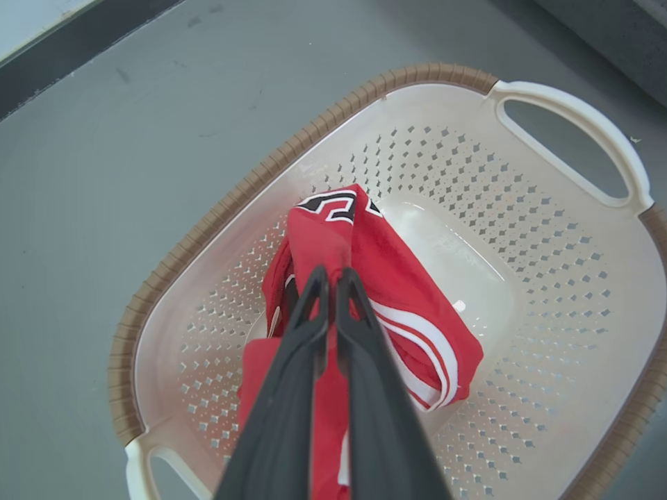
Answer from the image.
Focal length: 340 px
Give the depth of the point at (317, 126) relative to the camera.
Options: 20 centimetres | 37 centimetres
20 centimetres
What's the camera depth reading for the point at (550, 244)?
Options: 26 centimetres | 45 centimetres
26 centimetres
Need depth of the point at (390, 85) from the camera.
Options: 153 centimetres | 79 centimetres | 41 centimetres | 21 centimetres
21 centimetres
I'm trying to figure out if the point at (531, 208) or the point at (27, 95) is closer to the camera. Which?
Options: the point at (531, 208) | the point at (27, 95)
the point at (531, 208)
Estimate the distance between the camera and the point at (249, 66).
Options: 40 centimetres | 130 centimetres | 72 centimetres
40 centimetres
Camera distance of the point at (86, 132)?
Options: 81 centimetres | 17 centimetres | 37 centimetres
37 centimetres
